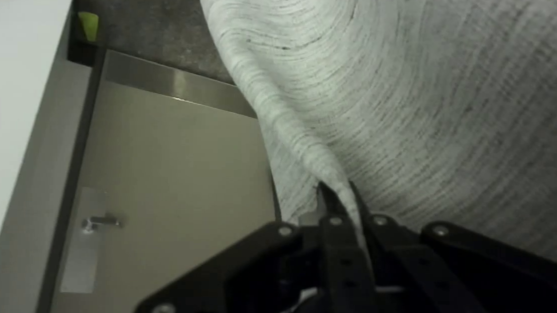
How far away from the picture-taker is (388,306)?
0.298ft

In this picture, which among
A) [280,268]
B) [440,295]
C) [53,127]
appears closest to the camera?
[440,295]

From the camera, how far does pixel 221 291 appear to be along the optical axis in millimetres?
93

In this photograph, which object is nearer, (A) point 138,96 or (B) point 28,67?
(B) point 28,67

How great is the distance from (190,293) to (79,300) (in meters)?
1.394

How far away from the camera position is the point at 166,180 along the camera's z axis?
1.568 meters

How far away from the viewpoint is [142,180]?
5.014ft

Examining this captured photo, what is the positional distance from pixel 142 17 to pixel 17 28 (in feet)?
2.094

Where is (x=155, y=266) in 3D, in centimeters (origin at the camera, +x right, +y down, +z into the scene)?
(-46.7, 41.8, 137.9)

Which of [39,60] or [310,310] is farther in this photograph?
[39,60]

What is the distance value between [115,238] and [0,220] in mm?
479

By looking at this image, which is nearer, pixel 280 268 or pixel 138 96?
pixel 280 268

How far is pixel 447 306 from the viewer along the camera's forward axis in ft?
0.265

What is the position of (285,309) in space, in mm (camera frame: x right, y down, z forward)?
(2, 50, 120)

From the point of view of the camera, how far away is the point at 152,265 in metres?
1.374

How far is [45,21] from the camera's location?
1319 millimetres

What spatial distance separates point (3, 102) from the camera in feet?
3.631

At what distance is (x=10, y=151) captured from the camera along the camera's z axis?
103.4 centimetres

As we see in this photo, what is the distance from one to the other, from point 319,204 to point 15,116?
125.7cm

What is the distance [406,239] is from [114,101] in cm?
178.4

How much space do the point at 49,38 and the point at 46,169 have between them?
0.470 meters

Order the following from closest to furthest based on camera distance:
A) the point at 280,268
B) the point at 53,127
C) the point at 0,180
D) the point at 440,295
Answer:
the point at 440,295, the point at 280,268, the point at 0,180, the point at 53,127

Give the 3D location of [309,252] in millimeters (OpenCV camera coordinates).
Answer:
(10, 32, 122)
